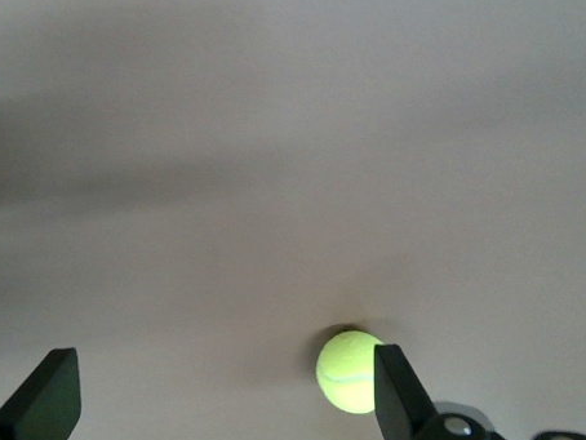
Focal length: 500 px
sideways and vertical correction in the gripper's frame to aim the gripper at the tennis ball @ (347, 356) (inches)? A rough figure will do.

3 inches right, then 5 inches down

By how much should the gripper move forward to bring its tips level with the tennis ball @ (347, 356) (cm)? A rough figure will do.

approximately 24 centimeters

